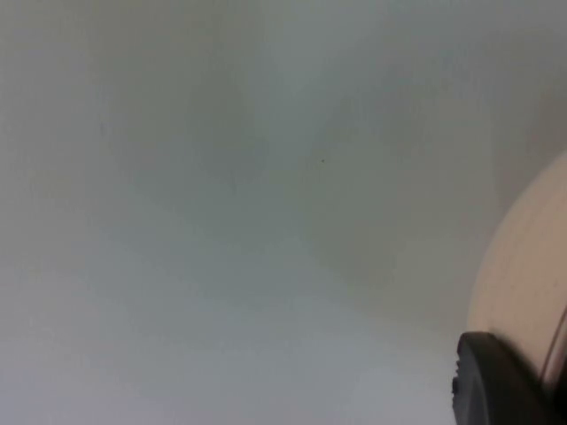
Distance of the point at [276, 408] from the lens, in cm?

22.8 centimeters

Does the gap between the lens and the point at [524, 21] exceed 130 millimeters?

yes

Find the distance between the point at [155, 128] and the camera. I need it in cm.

21.2 centimeters

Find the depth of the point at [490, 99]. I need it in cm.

21.5 centimeters

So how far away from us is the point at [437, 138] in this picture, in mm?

216 millimeters

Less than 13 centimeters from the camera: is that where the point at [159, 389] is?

no

